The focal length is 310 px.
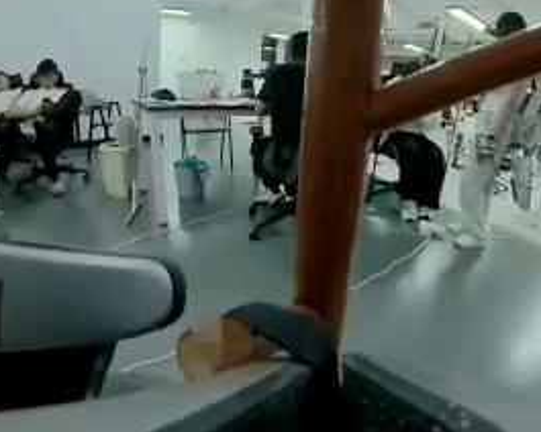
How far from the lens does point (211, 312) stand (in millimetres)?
1395

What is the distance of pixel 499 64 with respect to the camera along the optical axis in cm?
8.9

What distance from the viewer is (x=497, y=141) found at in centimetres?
150.5

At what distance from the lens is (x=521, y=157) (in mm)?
1627

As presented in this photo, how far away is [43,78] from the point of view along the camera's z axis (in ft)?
8.94

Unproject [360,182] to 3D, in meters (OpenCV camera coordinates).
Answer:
(0.039, -0.015, 0.129)

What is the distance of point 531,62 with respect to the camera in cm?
8.2

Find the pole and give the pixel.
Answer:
(352, 31)

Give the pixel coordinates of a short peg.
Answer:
(203, 349)

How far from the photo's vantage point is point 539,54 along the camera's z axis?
79mm

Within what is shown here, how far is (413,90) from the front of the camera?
110 mm
